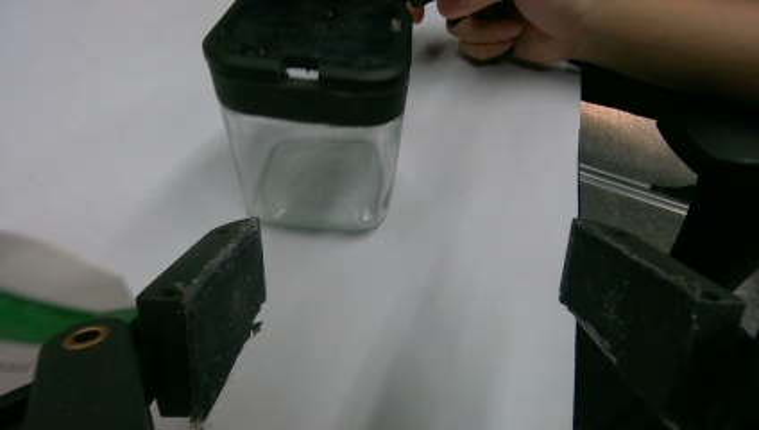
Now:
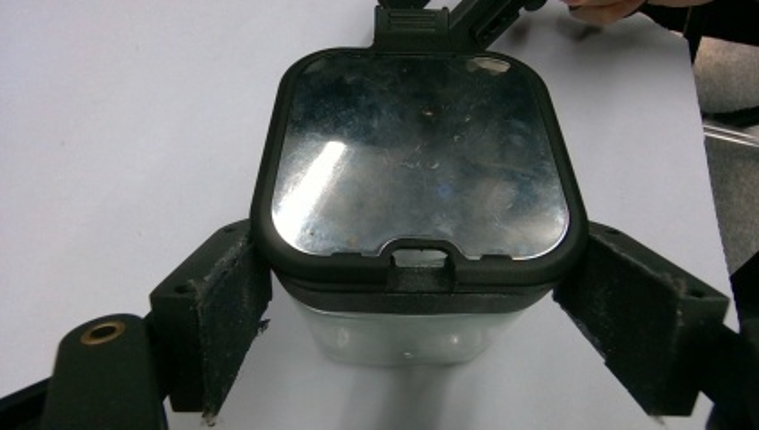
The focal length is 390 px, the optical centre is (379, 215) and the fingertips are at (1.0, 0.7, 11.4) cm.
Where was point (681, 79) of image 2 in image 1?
[566, 102]
